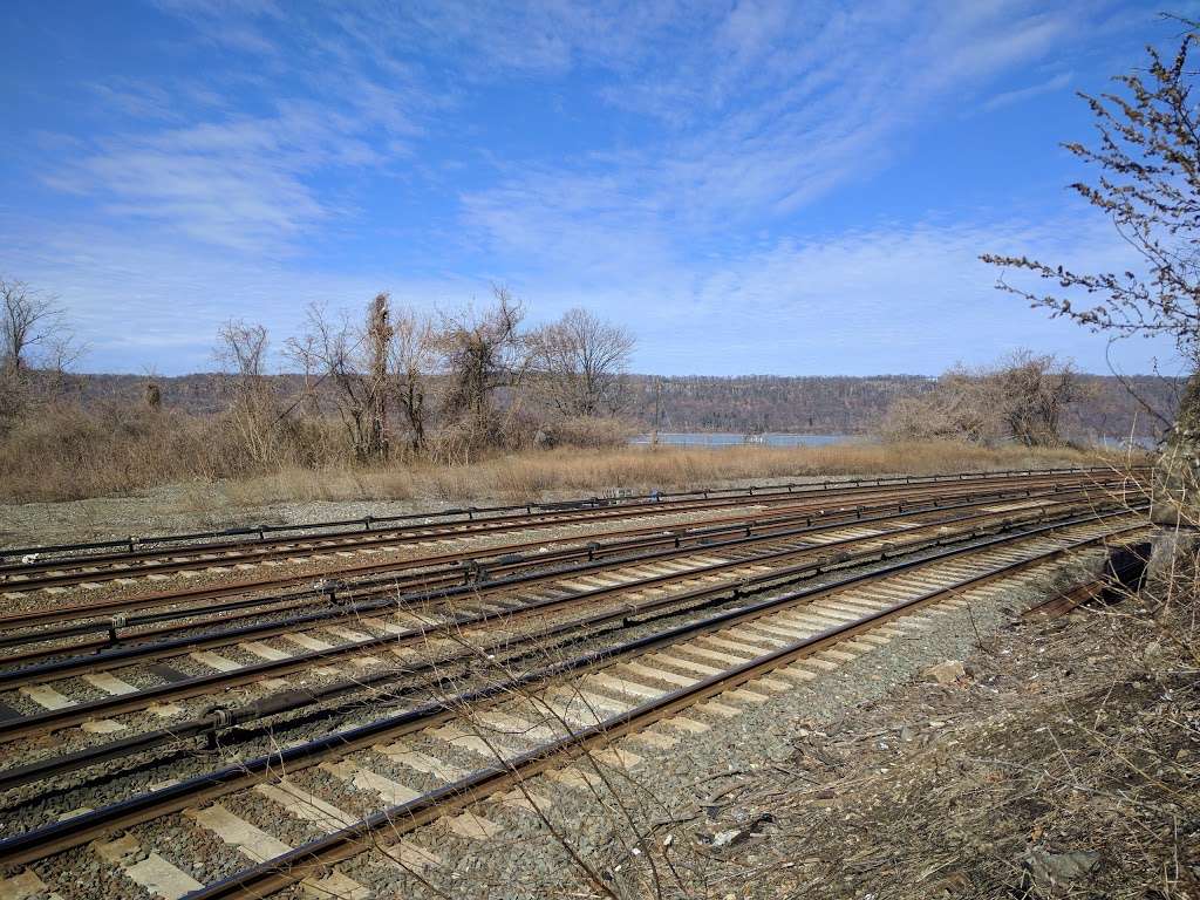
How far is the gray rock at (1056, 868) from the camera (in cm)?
273.6
